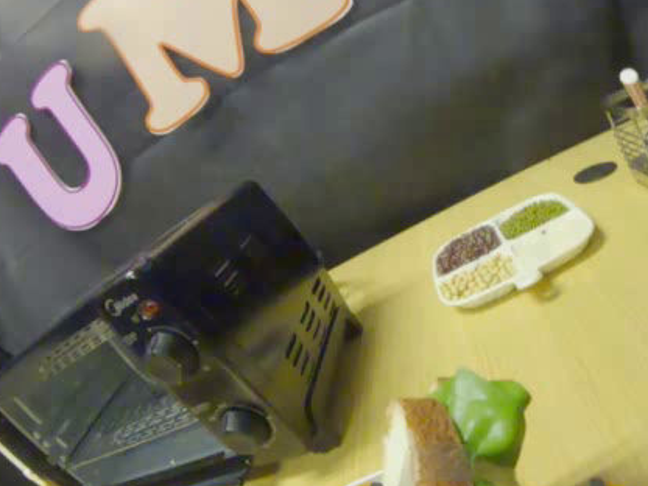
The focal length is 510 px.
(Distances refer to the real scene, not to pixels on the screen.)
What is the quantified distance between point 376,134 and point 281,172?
0.15 metres

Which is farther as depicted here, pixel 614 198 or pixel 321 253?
pixel 321 253

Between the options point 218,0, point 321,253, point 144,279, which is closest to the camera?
point 144,279

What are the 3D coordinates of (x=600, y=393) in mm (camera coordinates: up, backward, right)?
(-88, -221, 138)

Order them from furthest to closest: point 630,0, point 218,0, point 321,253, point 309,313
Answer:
point 321,253 > point 218,0 > point 630,0 > point 309,313

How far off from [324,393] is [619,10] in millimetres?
657

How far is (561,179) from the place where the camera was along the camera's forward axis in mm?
562

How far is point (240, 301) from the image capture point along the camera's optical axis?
1.163 feet

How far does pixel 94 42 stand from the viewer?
28.81 inches

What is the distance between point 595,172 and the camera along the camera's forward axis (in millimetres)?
522

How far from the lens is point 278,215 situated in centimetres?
45.9

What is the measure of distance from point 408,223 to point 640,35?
1.528ft

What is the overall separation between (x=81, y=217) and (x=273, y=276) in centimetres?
65.3

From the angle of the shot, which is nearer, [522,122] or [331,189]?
[522,122]

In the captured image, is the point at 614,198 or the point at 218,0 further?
the point at 218,0

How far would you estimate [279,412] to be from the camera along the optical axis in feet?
1.05

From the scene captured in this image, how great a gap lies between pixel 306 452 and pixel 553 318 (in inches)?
7.98

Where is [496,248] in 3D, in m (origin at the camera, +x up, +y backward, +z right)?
(-0.005, -0.454, 0.158)

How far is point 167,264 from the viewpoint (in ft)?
1.03

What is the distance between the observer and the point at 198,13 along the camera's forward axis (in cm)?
67.4

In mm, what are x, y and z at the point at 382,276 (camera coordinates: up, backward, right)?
(-48, -633, 72)

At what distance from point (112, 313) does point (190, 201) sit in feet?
1.74

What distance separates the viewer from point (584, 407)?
0.720 ft
